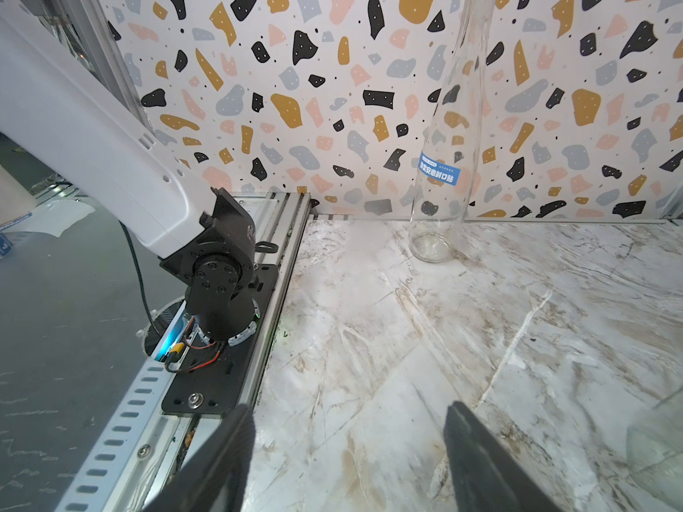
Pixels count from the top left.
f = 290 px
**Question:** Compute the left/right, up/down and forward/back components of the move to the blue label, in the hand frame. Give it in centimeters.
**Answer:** Measured from the fingertips in the gripper frame, the blue label lies 10.4cm to the right, 2.0cm up and 29.2cm forward.

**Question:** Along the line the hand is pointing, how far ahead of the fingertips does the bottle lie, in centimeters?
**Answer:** Along where the gripper points, the separation between its tips and the bottle is 30.2cm.

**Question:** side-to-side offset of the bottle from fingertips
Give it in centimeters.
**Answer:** The side-to-side move that centers the gripper on the bottle is 11.1cm to the right.

